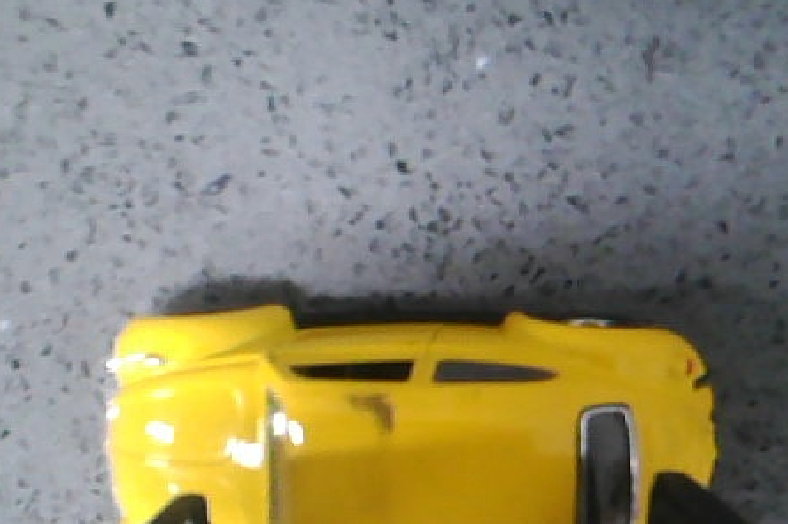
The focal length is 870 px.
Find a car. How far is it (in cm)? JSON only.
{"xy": [422, 464], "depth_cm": 12.6}
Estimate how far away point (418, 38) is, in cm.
15.6
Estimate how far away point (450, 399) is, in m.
0.127
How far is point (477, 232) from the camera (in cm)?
15.9
